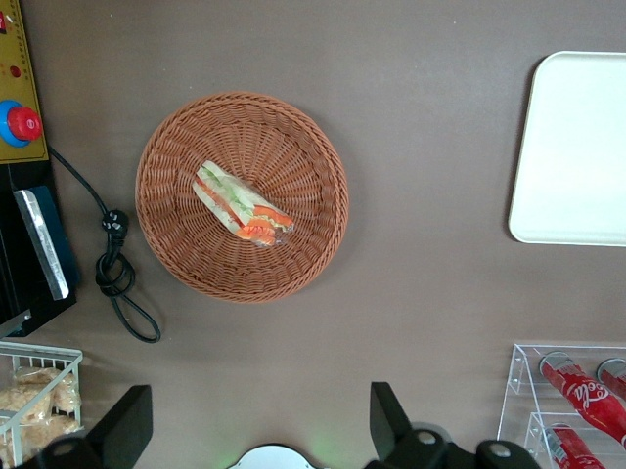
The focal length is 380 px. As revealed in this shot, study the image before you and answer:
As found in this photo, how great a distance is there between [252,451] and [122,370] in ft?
0.87

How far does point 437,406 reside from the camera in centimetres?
64.5

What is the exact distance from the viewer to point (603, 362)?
0.61 metres

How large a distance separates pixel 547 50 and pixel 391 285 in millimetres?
393

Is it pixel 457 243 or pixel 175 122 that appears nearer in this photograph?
pixel 175 122

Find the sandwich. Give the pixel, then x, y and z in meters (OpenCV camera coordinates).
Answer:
(243,204), at (-0.095, -0.046, 0.495)

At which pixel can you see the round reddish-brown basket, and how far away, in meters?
(293, 147), 0.535 meters

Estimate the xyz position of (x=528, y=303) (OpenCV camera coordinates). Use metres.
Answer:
(0.336, 0.101, 0.596)

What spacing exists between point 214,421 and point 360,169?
49.9 cm

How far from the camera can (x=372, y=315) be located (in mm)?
608

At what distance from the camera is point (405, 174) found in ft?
1.83

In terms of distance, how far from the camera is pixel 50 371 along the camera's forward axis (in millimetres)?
625

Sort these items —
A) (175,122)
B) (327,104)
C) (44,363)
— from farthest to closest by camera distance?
(44,363), (327,104), (175,122)

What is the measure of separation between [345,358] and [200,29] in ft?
1.77

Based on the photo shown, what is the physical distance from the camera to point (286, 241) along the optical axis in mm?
560

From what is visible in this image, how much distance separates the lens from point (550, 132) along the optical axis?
1.758 feet

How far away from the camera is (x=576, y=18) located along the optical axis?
502mm

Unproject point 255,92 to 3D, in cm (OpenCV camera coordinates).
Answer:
(-8.5, -20.9, 53.6)

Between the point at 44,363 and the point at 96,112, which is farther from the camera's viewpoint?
the point at 44,363

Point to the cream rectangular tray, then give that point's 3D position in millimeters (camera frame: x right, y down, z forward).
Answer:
[576, 147], at (373, -133, 539)
